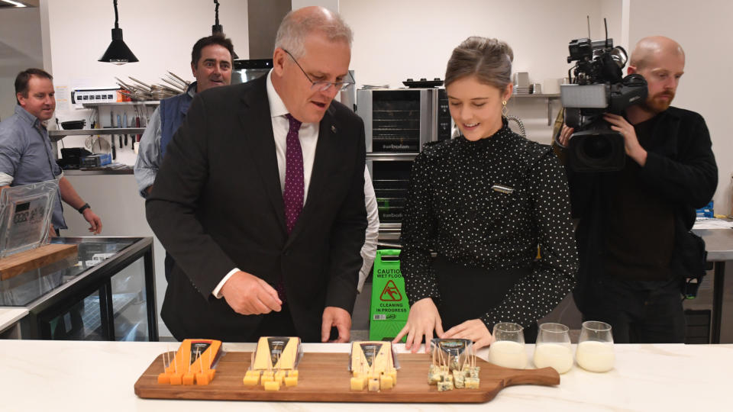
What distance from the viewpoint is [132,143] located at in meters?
7.79

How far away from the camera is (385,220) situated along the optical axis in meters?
4.30

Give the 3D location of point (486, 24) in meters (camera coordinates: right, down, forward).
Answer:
(1.41, -2.13, 6.70)

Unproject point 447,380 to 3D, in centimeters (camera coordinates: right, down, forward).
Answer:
(16, 35, 115)

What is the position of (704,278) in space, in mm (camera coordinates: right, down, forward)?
(1851, 399, 3135)

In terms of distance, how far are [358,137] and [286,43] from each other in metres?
0.36

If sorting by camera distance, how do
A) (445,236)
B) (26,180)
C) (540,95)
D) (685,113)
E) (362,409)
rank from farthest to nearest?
(540,95) → (26,180) → (685,113) → (445,236) → (362,409)

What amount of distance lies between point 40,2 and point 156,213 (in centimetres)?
490

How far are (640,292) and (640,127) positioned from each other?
0.56 m

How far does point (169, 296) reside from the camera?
1693 millimetres

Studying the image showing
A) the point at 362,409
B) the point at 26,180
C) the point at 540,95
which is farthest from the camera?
the point at 540,95

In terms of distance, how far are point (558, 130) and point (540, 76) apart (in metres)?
5.05

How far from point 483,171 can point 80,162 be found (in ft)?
13.6

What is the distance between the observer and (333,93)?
1.49 metres

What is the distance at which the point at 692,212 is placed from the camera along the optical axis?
1932 mm

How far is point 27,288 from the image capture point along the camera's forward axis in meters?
1.98

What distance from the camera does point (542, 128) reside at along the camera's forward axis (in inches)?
269

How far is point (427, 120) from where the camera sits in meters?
4.14

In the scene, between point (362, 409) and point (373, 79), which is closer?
point (362, 409)

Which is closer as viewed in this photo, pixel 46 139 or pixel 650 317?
pixel 650 317

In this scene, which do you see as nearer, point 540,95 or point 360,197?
point 360,197

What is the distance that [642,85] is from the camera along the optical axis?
1.76 meters

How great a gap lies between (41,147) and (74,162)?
3.42ft
